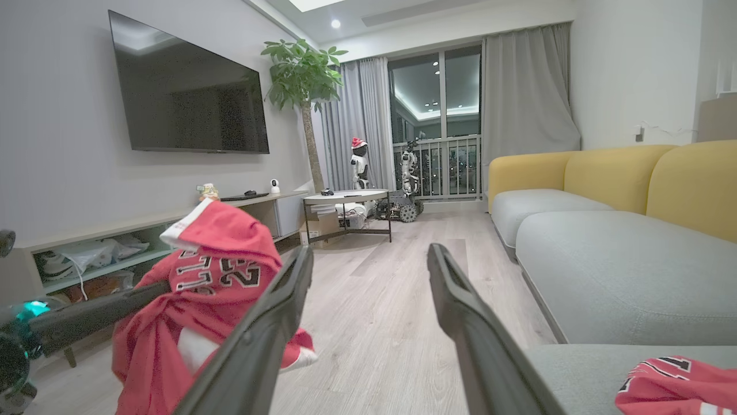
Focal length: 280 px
Operator: How far does the point at column 178, row 22 lie from the point of view of this shot? Round it.
Robot: 1.9 metres
Operator: How far does the point at column 293, row 391 lie from the point of view of this shot? Round it.
Robot: 0.9 metres
Operator: How far does the point at column 179, row 64 lie from the point of view of this shot? Round it.
Robot: 1.9 metres
Operator: How far does the point at column 663, row 15 lie from the point of view of this shot? Round it.
Robot: 1.7 metres
Operator: How far does the point at column 603, row 147 lie from the point of view of this shot? Round it.
Robot: 2.5 metres
